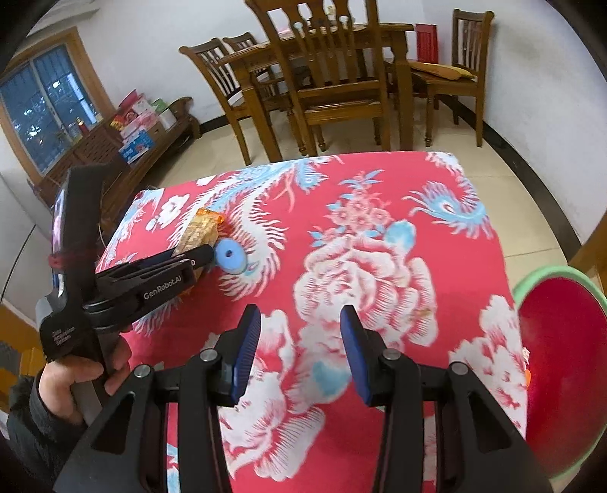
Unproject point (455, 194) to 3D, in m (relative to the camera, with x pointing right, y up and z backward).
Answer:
(0.166, 0.062, -0.208)

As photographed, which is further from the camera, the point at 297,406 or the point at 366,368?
the point at 297,406

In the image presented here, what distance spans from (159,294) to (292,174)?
22.2cm

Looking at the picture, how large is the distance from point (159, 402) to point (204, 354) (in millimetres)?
28

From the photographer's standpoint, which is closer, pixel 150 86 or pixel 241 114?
pixel 241 114

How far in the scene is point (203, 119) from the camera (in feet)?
7.172

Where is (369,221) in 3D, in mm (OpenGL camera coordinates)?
(64, 28, -214)

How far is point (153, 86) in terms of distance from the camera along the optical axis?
1.704m

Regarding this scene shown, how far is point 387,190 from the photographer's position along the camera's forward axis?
0.234m

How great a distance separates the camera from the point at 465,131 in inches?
46.51

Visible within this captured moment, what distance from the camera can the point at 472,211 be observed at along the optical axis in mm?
190

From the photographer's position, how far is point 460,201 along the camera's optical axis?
20.1 cm

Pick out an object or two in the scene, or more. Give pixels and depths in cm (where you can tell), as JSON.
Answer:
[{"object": "red basin", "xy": [561, 364]}, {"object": "packet", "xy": [200, 227], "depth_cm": 23.0}]

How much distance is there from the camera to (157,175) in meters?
1.963

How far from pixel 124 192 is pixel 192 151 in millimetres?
946

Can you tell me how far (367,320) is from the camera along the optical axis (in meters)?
0.158

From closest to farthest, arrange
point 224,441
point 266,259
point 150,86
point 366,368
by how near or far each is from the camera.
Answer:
1. point 366,368
2. point 224,441
3. point 266,259
4. point 150,86

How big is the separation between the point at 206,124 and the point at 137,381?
2.833 m
